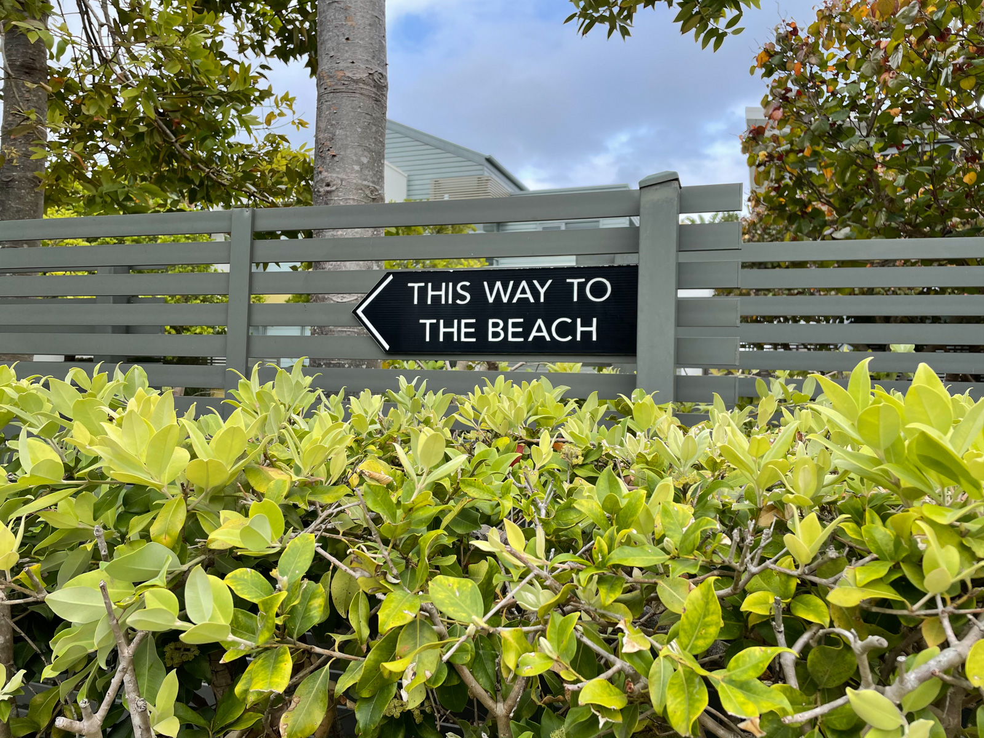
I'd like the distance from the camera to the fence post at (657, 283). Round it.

2.4 m

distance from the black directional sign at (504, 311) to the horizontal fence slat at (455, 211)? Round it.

0.4 m

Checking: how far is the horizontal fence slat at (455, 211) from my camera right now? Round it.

2.7 m

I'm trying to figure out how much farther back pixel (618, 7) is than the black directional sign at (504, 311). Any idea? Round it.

1.1 m

